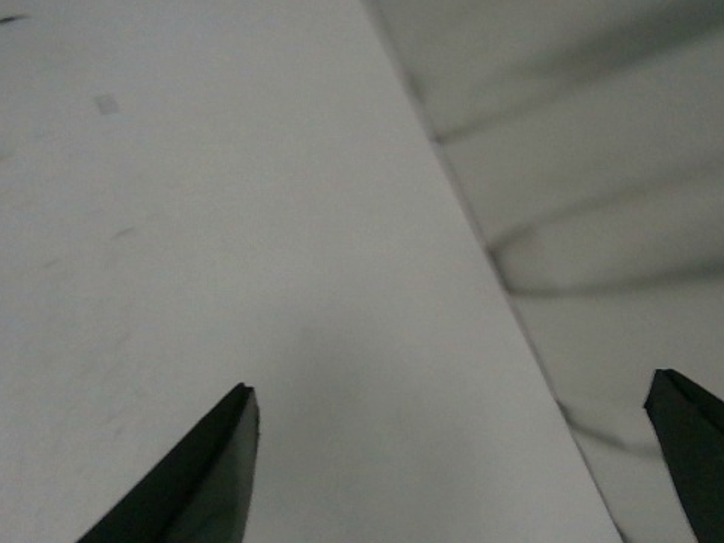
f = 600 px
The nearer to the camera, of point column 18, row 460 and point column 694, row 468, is point column 694, row 468.
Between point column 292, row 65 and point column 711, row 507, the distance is 36.6 cm.
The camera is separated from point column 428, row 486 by 38.2 cm.
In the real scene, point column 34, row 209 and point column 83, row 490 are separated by 12.6 cm, point to point.
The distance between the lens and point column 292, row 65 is 39.4 cm.
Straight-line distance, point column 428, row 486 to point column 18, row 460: 23.3 cm.
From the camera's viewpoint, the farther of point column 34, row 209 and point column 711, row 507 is point column 34, row 209.
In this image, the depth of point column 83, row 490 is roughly 26.1 cm.
